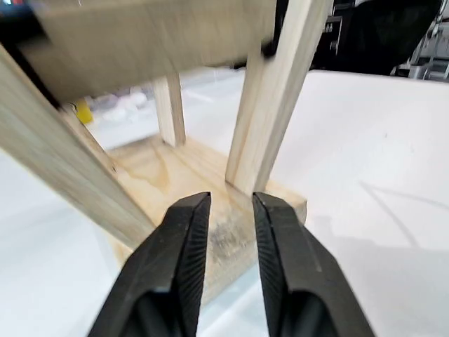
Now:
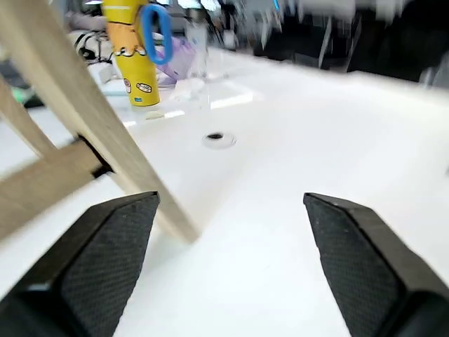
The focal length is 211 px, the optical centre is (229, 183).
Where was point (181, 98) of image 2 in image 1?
[119, 117]
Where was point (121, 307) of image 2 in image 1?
on the gripper
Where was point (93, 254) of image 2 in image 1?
on the gripper
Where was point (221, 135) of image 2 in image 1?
hidden
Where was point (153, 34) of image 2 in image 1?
hidden
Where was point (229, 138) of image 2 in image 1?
hidden
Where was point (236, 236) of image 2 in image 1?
[55, 270]
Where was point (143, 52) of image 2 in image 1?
hidden
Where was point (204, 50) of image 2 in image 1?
hidden
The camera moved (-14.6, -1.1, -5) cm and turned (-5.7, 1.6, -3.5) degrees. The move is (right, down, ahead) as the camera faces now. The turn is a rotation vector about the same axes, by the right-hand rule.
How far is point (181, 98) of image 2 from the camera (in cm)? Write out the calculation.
Match in image 1: (119, 117)
Lens distortion: small
Corrected for the turn = (119, 117) rotated by (5.7, -1.6, 3.5) degrees = (112, 85)
Shift in x = 112 − 181 = -69 px
Pixels from centre = 112 − 229 = -117 px
Depth = (focal length × move right − pixels from centre × move ahead) ÷ shift = (211 × (-14.6) − (-117) × (-5)) ÷ (-69) = (-3080.6 − 585) ÷ (-69) = -3665.6 ÷ (-69) = 53.1 cm
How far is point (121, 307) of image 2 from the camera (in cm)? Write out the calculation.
Match in image 1: it moves with the camera, so can't triangulate
Depth by eye ≈ 6.8 cm
